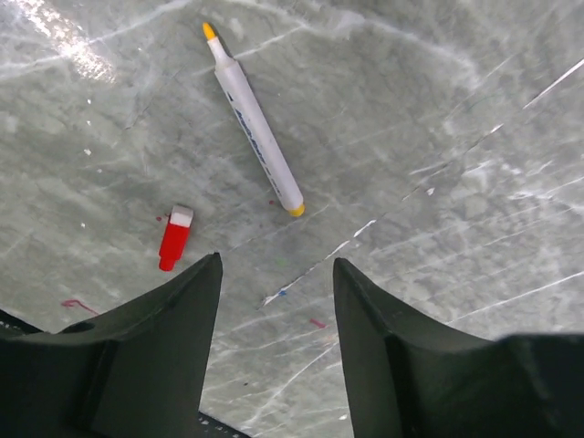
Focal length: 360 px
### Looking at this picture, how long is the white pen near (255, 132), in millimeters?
114 mm

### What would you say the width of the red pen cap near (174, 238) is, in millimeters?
13 mm

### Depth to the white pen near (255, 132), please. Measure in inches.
7 in

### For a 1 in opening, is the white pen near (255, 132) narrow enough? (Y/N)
Y

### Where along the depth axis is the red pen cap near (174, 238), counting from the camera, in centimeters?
21 cm

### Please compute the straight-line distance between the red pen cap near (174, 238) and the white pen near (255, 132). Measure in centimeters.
8 cm

